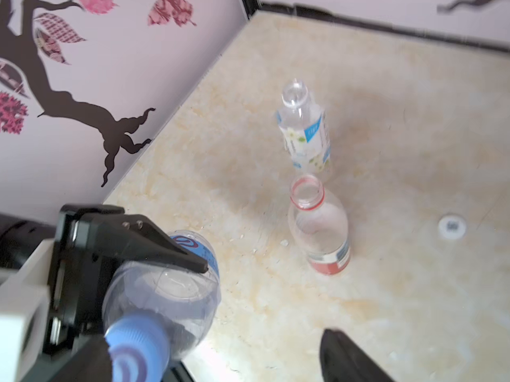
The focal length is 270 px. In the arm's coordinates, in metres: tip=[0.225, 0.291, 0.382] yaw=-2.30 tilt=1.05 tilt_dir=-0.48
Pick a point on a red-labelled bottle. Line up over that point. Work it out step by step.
Red-labelled bottle: pixel (320, 230)
Spot straight below the gripper: (316, 363)
Offset right in the image ≈ 0.040 m
Offset up in the image ≈ 0.113 m
Image right, in the arm's axes = (cos(yaw), sin(yaw)) = (cos(-2.30), sin(-2.30)) = (-0.666, -0.746)
Image up, in the arm's axes = (-sin(yaw), cos(yaw)) = (0.746, -0.666)
Move = offset right * image right + offset up * image up = 0.040 * (-0.666, -0.746) + 0.113 * (0.746, -0.666) = (0.058, -0.105) m
New position = tip + move = (0.225, 0.291) + (0.058, -0.105) = (0.283, 0.186) m
Length of the move = sqrt(0.058^2 + (-0.105)^2) = 0.120 m
Lined up before the move (within 0.02 m)? 0.120 >= 0.02, so no
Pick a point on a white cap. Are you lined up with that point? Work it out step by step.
White cap: pixel (452, 226)
Spot straight below the gripper: (316, 363)
Offset right in the image ≈ 0.209 m
Offset up in the image ≈ 0.155 m
Image right, in the arm's axes = (cos(yaw), sin(yaw)) = (cos(-2.30), sin(-2.30)) = (-0.666, -0.746)
Image up, in the arm's axes = (-sin(yaw), cos(yaw)) = (0.746, -0.666)
Move = offset right * image right + offset up * image up = 0.209 * (-0.666, -0.746) + 0.155 * (0.746, -0.666) = (-0.024, -0.259) m
New position = tip + move = (0.225, 0.291) + (-0.024, -0.259) = (0.201, 0.032) m
Length of the move = sqrt((-0.024)^2 + (-0.259)^2) = 0.260 m
Lined up (within 0.02 m)? 0.260 >= 0.02, so no
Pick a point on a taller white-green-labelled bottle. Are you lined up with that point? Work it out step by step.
Taller white-green-labelled bottle: pixel (303, 130)
Spot straight below the gripper: (316, 363)
Offset right in the image ≈ 0.042 m, after correcting for the viewing angle (in raw pixels, the point is left of the landing spot)
Offset up in the image ≈ 0.235 m
Image right, in the arm's axes = (cos(yaw), sin(yaw)) = (cos(-2.30), sin(-2.30)) = (-0.666, -0.746)
Image up, in the arm's axes = (-sin(yaw), cos(yaw)) = (0.746, -0.666)
Move = offset right * image right + offset up * image up = 0.042 * (-0.666, -0.746) + 0.235 * (0.746, -0.666) = (0.147, -0.188) m
New position = tip + move = (0.225, 0.291) + (0.147, -0.188) = (0.372, 0.103) m
Length of the move = sqrt(0.147^2 + (-0.188)^2) = 0.239 m
Lined up (within 0.02 m)? 0.239 >= 0.02, so no
